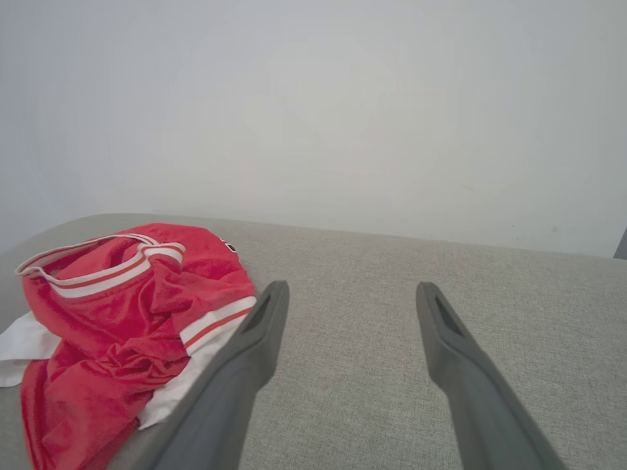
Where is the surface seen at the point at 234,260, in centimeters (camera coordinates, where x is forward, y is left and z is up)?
(34.1, 7.9, -2.6)

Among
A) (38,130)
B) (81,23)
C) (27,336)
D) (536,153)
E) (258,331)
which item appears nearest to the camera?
(258,331)

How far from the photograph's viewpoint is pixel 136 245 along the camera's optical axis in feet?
0.97

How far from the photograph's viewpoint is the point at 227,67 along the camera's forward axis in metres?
0.55

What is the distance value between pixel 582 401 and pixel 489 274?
14.9 centimetres

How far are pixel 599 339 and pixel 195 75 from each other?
0.66 meters

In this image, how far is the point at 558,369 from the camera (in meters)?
0.22

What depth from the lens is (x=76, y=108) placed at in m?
0.72

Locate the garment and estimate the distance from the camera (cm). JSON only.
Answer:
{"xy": [127, 307], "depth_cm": 26.3}

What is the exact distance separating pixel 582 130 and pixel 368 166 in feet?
1.03

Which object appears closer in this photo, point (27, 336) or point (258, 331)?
point (258, 331)

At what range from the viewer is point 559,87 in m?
0.40

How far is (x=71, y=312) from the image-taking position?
27.9 centimetres

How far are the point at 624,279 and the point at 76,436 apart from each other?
1.602ft

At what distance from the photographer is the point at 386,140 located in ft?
1.69

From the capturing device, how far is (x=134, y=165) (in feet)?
2.42

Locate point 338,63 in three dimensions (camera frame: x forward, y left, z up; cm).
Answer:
(48.4, -3.8, 25.8)

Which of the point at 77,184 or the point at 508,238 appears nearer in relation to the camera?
the point at 508,238
